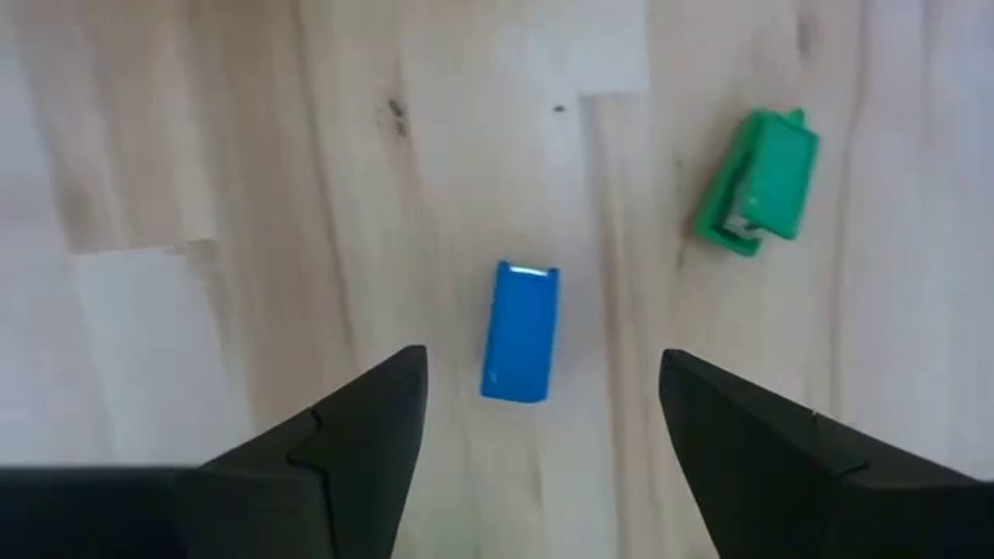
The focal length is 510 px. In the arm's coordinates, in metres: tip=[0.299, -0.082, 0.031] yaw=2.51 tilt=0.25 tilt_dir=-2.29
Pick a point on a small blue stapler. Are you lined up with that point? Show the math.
Small blue stapler: pixel (521, 329)
Where the gripper would land: (534, 342)
Error right in the picture: about -0.004 m
Error up in the picture: about 0.003 m
Picture right, in the arm's axes = (cos(yaw), sin(yaw)) = (cos(2.51), sin(2.51)) = (-0.807, 0.590)
Picture up, in the arm's axes = (-sin(yaw), cos(yaw)) = (-0.590, -0.807)
Move = error right * picture right + error up * picture up = -0.004 * (-0.807, 0.590) + 0.003 * (-0.590, -0.807) = (0.001, -0.005) m
New position = tip + move = (0.299, -0.082) + (0.001, -0.005) = (0.300, -0.087) m
Distance to move = sqrt(0.001^2 + (-0.005)^2) = 0.005 m
Lined up (within 0.02 m)? 0.005 < 0.02, so yes
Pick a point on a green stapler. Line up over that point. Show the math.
Green stapler: pixel (758, 184)
Where the gripper would land: (534, 342)
Error right in the picture: about 0.055 m
Error up in the picture: about 0.042 m
Picture right, in the arm's axes = (cos(yaw), sin(yaw)) = (cos(2.51), sin(2.51)) = (-0.807, 0.590)
Picture up, in the arm's axes = (-sin(yaw), cos(yaw)) = (-0.590, -0.807)
Move = error right * picture right + error up * picture up = 0.055 * (-0.807, 0.590) + 0.042 * (-0.590, -0.807) = (-0.069, -0.001) m
New position = tip + move = (0.299, -0.082) + (-0.069, -0.001) = (0.230, -0.083) m
Distance to move = sqrt((-0.069)^2 + (-0.001)^2) = 0.069 m
Lined up already (within 0.02 m)? 0.069 >= 0.02, so no
